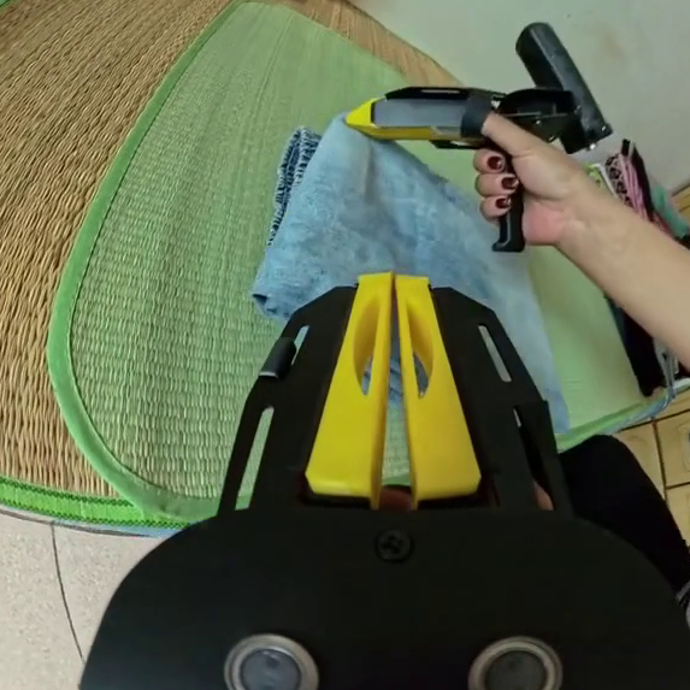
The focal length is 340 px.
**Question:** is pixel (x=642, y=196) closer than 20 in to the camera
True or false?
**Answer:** false

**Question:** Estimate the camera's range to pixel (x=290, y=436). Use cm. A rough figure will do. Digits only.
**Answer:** 8

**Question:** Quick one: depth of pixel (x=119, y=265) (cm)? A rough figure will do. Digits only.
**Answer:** 21

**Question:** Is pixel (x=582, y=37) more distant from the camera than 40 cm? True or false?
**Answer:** true

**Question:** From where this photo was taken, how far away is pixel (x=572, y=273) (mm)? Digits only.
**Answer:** 721

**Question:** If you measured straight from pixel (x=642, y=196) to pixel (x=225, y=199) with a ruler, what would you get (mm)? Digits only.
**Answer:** 1316

